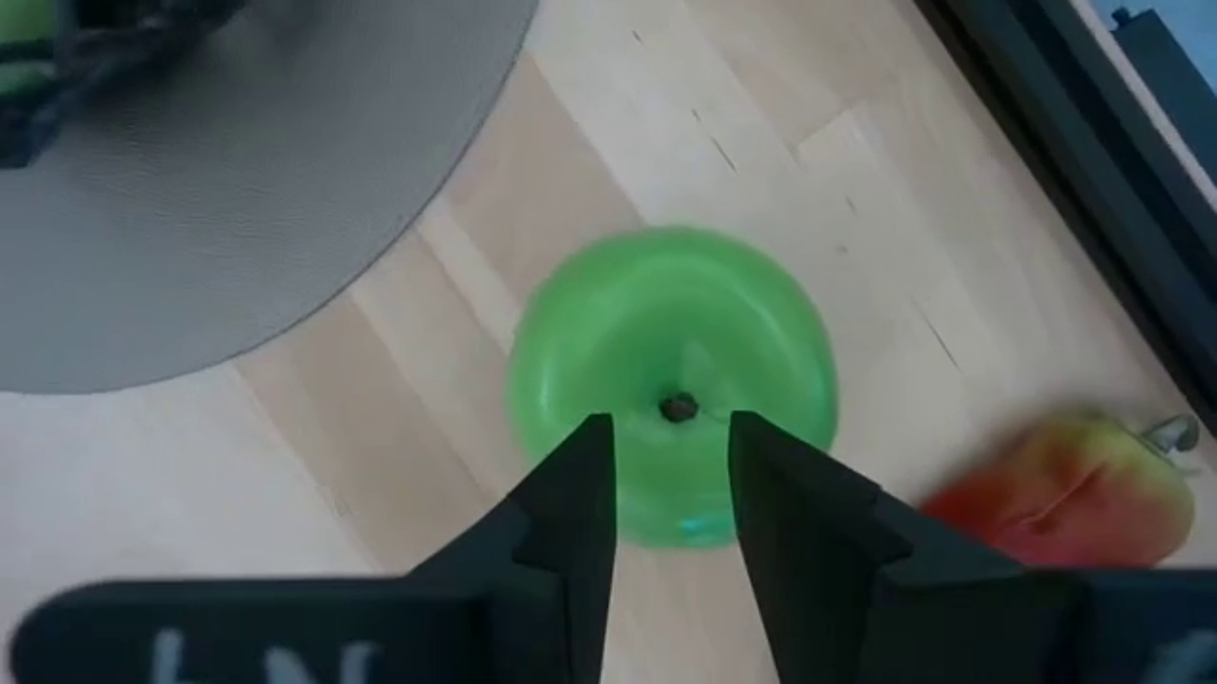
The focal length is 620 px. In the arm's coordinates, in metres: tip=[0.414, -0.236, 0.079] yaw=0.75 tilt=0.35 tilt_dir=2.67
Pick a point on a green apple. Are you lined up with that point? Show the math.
Green apple: at (670, 335)
Going straight down, the gripper lands at: (676, 413)
Error right in the picture ≈ -0.001 m
Error up in the picture ≈ 0.019 m
Picture right, in the arm's axes = (cos(yaw), sin(yaw)) = (cos(0.75), sin(0.75)) = (0.732, 0.682)
Picture up, in the arm's axes = (-sin(yaw), cos(yaw)) = (-0.682, 0.732)
Move = error right × picture right + error up × picture up = -0.001 × (0.732, 0.682) + 0.019 × (-0.682, 0.732) = (-0.014, 0.013) m
New position = tip + move = (0.414, -0.236) + (-0.014, 0.013) = (0.400, -0.223) m
Length of the move = √((-0.014)² + 0.013²) = 0.019 m
Lined up (within 0.02 m)? 0.019 < 0.02, so yes
